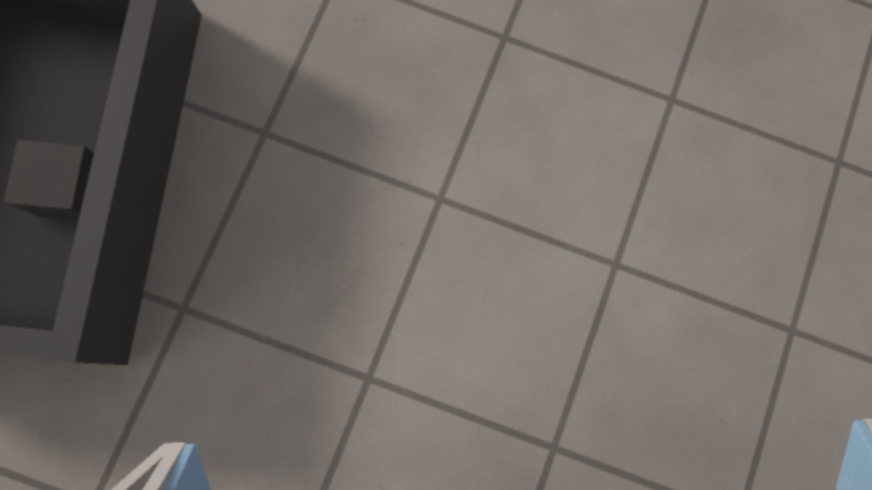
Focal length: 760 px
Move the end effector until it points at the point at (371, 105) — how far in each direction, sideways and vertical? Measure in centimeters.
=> Left 4.4 centimetres / up 0.5 centimetres.
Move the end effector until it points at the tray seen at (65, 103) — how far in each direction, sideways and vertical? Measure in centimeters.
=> Left 13.5 centimetres / up 0.9 centimetres.
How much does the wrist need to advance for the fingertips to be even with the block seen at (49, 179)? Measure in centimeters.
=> 10.2 centimetres.
